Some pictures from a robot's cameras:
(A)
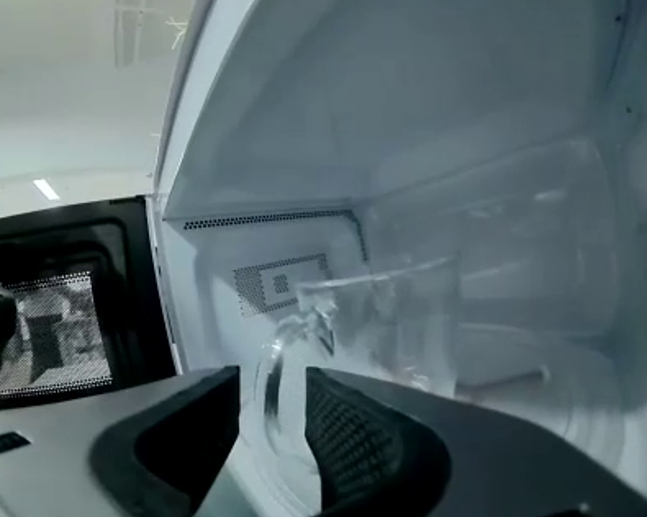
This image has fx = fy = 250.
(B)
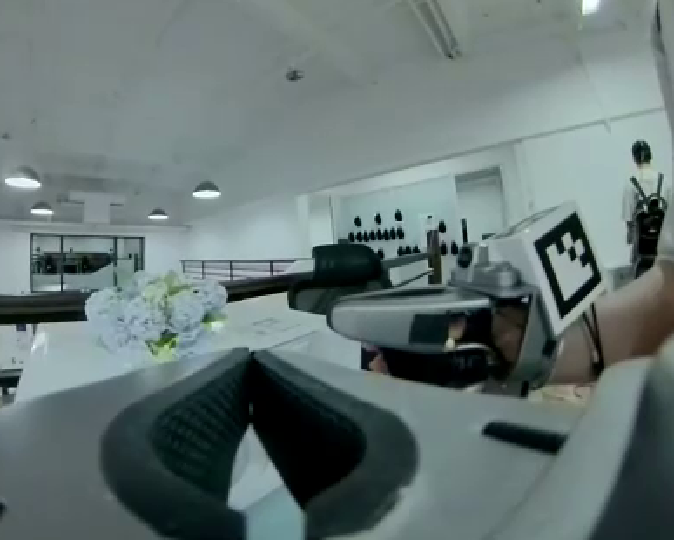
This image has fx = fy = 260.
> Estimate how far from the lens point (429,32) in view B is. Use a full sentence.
The camera is separated from point (429,32) in view B by 2.210 metres.
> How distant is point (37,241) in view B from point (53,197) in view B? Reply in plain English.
Straight-line distance, point (53,197) in view B to point (37,241) in view B: 1.122 metres.
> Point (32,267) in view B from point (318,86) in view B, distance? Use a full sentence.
In the real scene, point (32,267) in view B and point (318,86) in view B are separated by 7.018 metres, point to point.
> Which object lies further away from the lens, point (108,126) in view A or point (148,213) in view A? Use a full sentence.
Measured from the camera, the farther of point (108,126) in view A and point (148,213) in view A is point (108,126) in view A.
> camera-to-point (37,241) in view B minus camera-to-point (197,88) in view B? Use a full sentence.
The distance from the camera to point (37,241) in view B minus the distance to point (197,88) in view B comes out to 0.731 metres.
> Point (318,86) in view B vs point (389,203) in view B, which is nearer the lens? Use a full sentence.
Between point (318,86) in view B and point (389,203) in view B, the one that comes first in depth is point (318,86) in view B.
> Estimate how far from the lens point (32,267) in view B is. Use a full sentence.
Point (32,267) in view B sits 3.302 metres from the camera.
